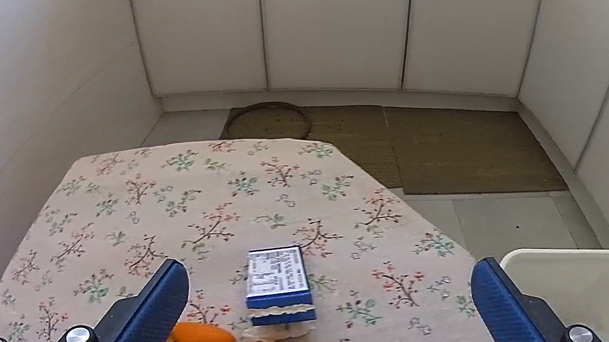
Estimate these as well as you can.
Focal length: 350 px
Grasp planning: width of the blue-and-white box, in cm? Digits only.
5.7
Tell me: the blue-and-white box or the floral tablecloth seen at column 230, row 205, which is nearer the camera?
blue-and-white box
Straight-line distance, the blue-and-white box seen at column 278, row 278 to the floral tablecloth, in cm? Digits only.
14.3
